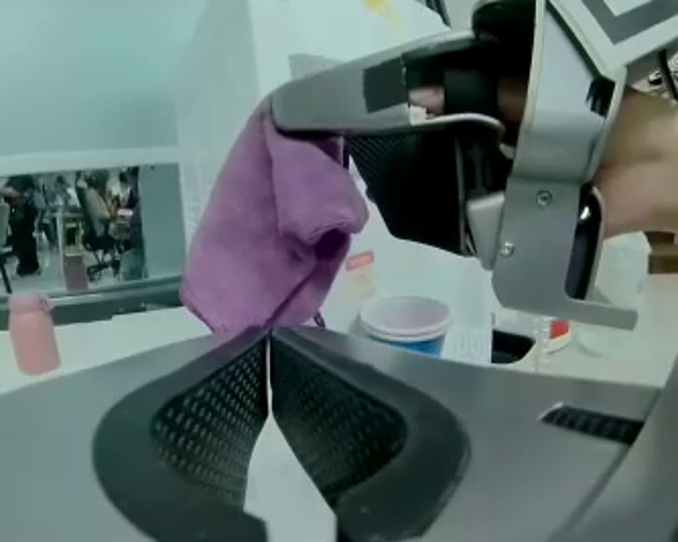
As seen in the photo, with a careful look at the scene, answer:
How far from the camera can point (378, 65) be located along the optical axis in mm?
104

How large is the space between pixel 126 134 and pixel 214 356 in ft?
2.672

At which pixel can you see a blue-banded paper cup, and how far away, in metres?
(407, 323), 0.244 metres

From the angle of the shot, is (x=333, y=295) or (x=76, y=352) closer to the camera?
(x=333, y=295)

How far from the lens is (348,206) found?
146mm

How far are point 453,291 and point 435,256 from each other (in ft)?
0.190

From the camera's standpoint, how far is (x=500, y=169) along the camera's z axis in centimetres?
12.8

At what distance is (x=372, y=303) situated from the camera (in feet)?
0.928

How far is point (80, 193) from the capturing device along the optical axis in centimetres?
62.1

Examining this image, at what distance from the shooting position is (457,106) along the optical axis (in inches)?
4.12

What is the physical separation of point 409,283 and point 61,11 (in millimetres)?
1042

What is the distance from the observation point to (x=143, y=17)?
1.797ft

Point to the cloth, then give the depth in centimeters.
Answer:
(270, 230), 15.4 centimeters

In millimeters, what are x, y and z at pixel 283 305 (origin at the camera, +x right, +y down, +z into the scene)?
(-28, 18, 159)

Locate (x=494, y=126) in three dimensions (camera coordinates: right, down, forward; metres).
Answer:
(0.060, -0.049, 0.104)

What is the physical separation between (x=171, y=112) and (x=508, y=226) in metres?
0.863

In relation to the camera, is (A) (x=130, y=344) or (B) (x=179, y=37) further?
(B) (x=179, y=37)

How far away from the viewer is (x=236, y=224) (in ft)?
0.502
